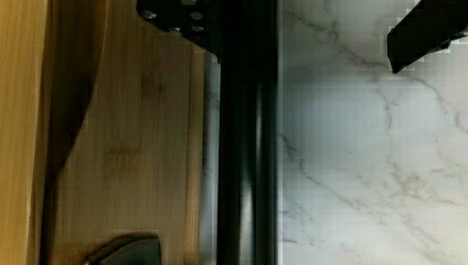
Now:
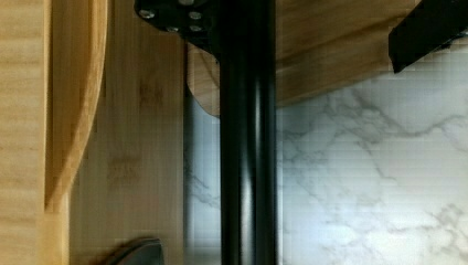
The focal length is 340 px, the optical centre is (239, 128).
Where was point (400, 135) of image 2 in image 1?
out of view
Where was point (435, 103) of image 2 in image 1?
out of view
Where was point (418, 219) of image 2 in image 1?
out of view
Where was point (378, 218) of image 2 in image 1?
out of view
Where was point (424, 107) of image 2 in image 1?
out of view
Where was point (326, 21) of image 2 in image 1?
out of view
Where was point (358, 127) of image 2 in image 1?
out of view
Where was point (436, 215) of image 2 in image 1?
out of view
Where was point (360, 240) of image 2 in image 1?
out of view
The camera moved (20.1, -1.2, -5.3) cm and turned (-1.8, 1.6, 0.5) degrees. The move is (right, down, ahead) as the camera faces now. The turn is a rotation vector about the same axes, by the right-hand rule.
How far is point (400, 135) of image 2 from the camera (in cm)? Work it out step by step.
Same point in image 1: out of view, so can't triangulate
Estimated depth ≈ 19.6 cm
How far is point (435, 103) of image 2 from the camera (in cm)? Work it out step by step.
Same point in image 1: out of view, so can't triangulate
Estimated depth ≈ 19.3 cm
